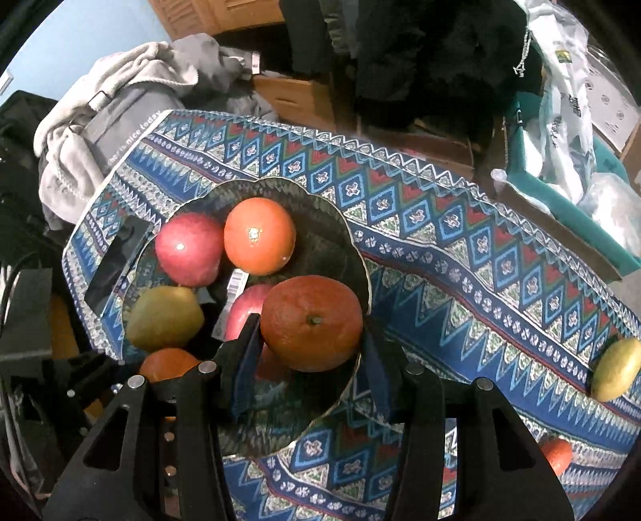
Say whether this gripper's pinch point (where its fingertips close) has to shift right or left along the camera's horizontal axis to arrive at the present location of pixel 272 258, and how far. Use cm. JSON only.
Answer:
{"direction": "left", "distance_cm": 3.1}

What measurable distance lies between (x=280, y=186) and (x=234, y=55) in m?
0.768

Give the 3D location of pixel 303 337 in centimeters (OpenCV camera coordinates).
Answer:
(-0.3, 3.2, 10.0)

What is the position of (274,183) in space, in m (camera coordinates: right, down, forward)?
(-0.032, -0.068, 0.211)

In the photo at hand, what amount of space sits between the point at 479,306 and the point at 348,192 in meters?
0.162

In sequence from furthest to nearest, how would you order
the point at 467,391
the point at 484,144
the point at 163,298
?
the point at 484,144
the point at 163,298
the point at 467,391

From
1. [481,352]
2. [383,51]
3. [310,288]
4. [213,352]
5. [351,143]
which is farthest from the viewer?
[383,51]

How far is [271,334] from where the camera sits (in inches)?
4.11

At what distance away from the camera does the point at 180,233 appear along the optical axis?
190 mm

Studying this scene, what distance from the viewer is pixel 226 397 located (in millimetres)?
68

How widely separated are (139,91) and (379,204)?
1.699ft

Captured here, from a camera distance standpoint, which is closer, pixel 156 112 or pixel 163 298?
pixel 163 298

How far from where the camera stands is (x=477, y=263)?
0.170m

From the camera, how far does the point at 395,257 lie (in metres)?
0.197

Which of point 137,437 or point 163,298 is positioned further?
point 163,298

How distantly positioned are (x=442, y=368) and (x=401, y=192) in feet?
0.530

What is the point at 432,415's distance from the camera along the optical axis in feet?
0.178

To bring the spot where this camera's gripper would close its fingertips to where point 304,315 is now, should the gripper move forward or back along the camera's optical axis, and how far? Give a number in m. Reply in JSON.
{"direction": "back", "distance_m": 0.028}

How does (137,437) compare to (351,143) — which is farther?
(351,143)

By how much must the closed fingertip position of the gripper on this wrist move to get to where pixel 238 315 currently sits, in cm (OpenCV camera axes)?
(-4.9, 0.1, 2.7)

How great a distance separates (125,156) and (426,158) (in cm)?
67.0

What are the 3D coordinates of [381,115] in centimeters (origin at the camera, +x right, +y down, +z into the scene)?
(19.8, -39.5, 57.8)

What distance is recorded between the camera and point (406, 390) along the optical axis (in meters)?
0.070

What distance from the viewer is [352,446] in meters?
0.138

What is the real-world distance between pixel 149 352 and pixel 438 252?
0.871ft

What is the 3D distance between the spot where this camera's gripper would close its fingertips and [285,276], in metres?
0.098

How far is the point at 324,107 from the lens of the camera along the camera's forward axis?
62.8 cm
